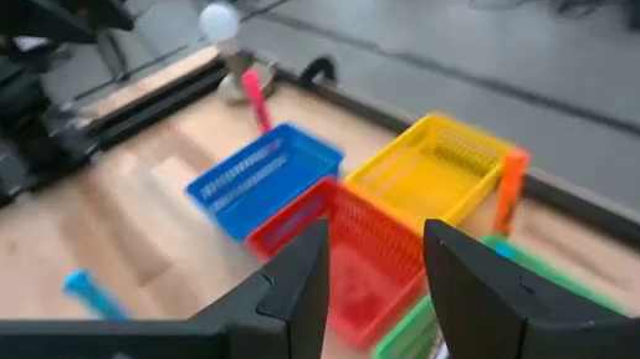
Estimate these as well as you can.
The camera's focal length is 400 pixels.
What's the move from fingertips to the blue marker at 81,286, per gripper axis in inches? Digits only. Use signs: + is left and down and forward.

8.1, 5.4, 6.0

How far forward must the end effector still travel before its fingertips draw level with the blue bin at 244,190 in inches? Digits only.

14.4

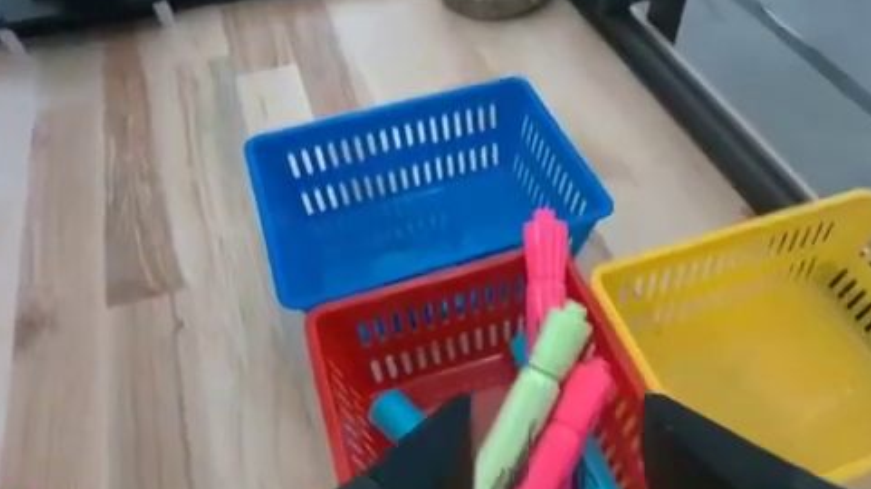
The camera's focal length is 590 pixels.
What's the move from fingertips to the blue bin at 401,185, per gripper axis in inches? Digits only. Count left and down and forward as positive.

2.7, -0.2, 9.7

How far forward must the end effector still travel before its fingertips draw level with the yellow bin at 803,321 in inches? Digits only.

7.1

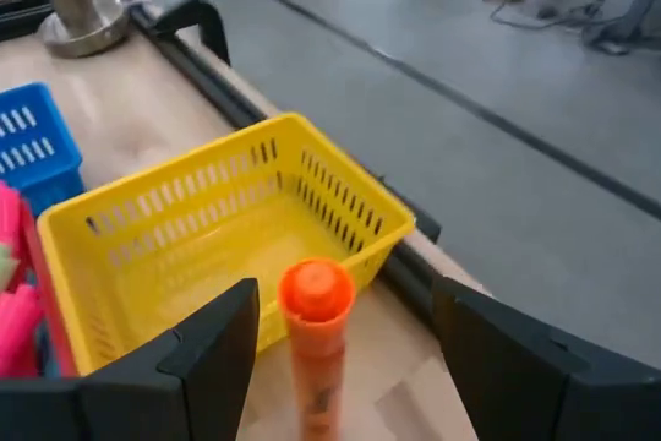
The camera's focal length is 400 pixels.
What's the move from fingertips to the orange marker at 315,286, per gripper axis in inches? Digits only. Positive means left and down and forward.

0.3, -0.4, -0.6

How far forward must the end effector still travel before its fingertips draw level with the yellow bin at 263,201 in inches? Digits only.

6.2

